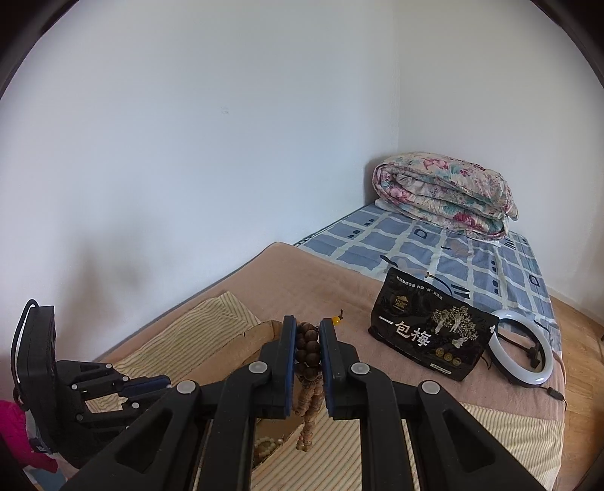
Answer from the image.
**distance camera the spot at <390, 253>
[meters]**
It's about 0.737 m away.

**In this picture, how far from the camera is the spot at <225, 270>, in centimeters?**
It's roughly 61.9 cm from the lens.

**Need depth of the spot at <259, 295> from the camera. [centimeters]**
The camera is 55.2 cm from the spot at <259, 295>.

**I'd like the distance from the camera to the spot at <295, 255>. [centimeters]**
Maybe 68.9 cm.

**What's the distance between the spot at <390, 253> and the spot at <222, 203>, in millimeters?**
approx 540 mm

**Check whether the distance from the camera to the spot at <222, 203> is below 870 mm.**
yes

